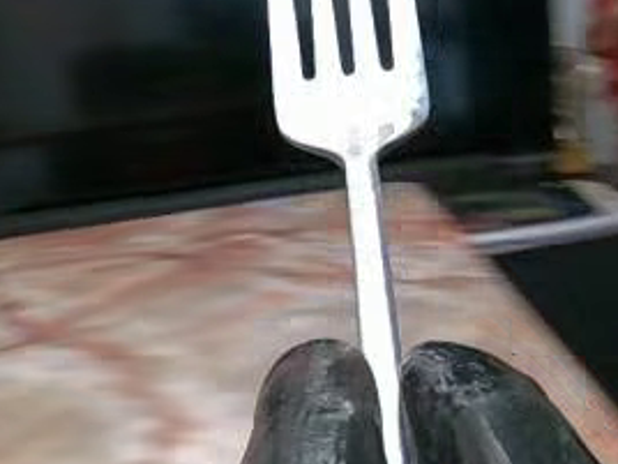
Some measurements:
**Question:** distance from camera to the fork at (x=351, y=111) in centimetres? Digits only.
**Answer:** 13

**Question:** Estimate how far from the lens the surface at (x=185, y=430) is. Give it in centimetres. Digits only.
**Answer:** 44

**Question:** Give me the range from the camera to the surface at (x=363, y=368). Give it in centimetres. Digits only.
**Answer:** 9

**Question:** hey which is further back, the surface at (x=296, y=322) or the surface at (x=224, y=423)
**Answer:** surface at (x=296, y=322)

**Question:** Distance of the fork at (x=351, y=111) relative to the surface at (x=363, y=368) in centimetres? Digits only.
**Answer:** 5

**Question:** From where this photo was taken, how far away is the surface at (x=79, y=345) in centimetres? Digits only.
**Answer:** 58

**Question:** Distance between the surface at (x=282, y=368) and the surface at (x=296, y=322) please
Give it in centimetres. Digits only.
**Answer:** 47

